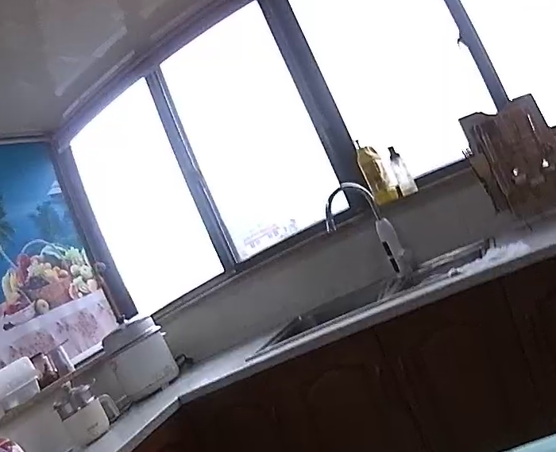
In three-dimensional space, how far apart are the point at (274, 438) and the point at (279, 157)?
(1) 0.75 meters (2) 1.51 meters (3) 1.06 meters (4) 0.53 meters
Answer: 3
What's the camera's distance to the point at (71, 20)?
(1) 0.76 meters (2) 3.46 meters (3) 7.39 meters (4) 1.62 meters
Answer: 4
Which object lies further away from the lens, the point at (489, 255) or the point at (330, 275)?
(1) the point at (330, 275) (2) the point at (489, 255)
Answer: 1
